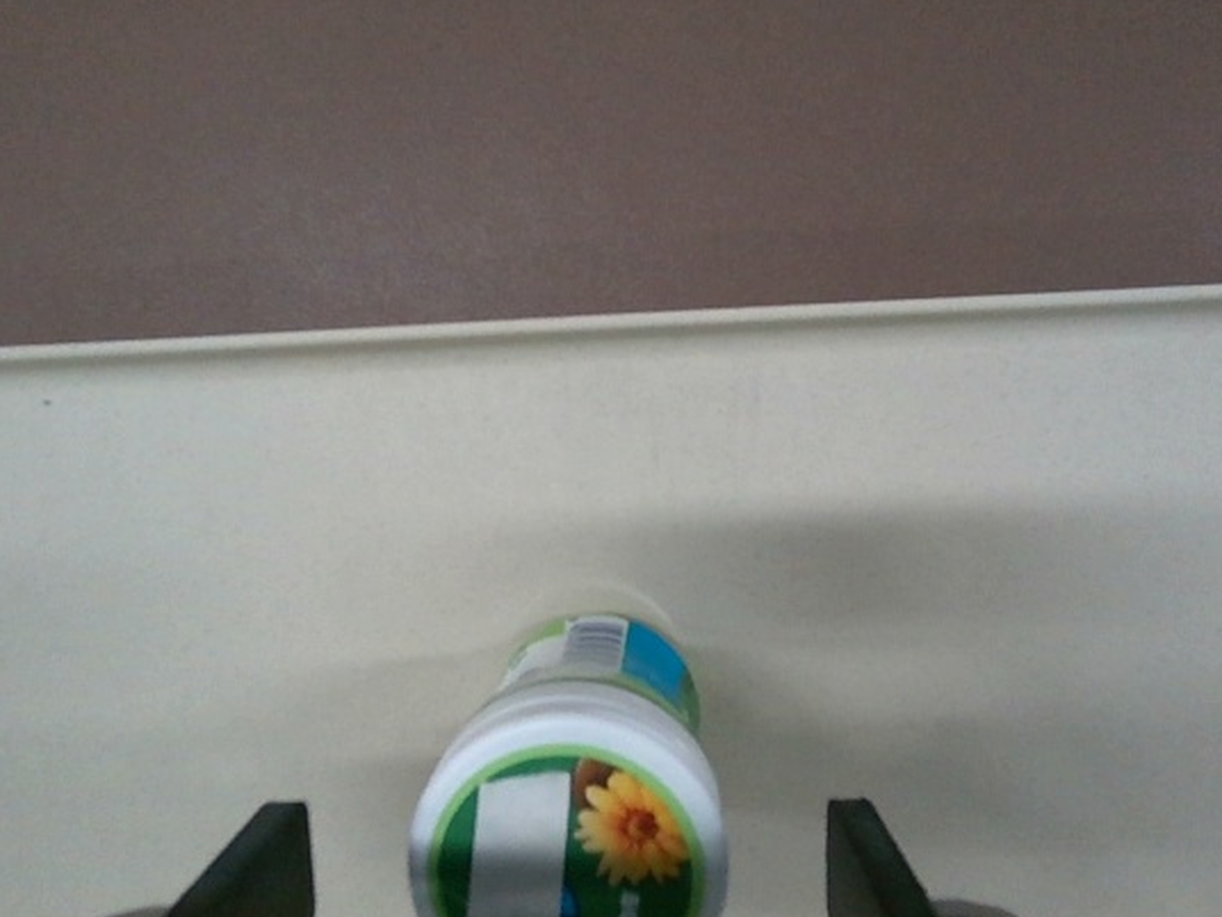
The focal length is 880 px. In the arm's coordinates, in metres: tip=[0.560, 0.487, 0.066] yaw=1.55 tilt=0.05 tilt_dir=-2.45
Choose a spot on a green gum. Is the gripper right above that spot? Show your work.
Green gum: at (568, 863)
Spot straight below the gripper: (573, 807)
Gap right in the picture ≈ 0.000 m
Gap up in the picture ≈ -0.005 m
Picture right, in the arm's axes = (cos(yaw), sin(yaw)) = (cos(1.55), sin(1.55)) = (0.021, 1.000)
Picture up, in the arm's axes = (-sin(yaw), cos(yaw)) = (-1.000, 0.021)
Move = gap right × picture right + gap up × picture up = 0.000 × (0.021, 1.000) + (-0.005) × (-1.000, 0.021) = (0.005, 0.000) m
Goal = tip + move = (0.560, 0.487) + (0.005, 0.000) = (0.565, 0.487) m
Distance to move = √(0.005² + 0.000²) = 0.005 m
Lined up (within 0.02 m)? 0.005 < 0.02, so yes
